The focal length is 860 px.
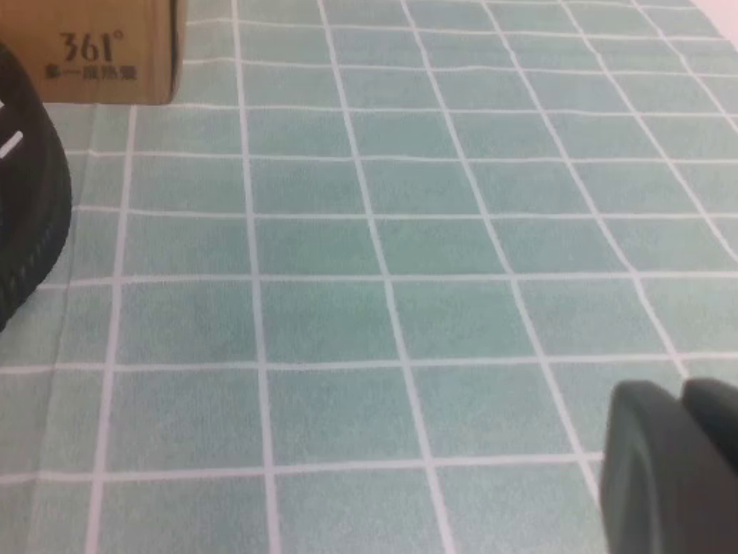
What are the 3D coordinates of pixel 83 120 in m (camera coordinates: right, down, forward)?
(-0.122, -0.067, 0.369)

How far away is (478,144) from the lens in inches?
15.43

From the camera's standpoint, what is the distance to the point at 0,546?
8.81 inches

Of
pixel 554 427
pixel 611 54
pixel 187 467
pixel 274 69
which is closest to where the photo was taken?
pixel 187 467

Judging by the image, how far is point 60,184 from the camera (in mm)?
302

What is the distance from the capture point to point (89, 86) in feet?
1.222

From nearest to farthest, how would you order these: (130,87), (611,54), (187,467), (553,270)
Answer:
(187,467), (553,270), (130,87), (611,54)

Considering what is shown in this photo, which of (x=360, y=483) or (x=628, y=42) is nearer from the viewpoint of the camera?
(x=360, y=483)

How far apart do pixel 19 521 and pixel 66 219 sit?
117mm

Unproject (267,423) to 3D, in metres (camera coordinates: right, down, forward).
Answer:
(-0.031, 0.045, 0.262)

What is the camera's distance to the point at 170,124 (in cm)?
37.5

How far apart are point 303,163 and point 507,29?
0.179 m

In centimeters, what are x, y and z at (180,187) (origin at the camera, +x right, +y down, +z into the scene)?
(-7.5, -3.5, 34.3)

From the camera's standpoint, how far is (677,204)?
14.76 inches

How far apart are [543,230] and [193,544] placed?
19.0 centimetres

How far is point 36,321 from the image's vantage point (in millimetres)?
282

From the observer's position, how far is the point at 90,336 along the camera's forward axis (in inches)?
11.01

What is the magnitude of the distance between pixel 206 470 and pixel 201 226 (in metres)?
0.110

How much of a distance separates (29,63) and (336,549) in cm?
24.5

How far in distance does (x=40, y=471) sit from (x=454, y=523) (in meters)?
0.117

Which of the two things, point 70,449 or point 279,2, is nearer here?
point 70,449

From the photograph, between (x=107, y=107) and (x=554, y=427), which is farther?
(x=107, y=107)

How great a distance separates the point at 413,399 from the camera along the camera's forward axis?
0.277 m
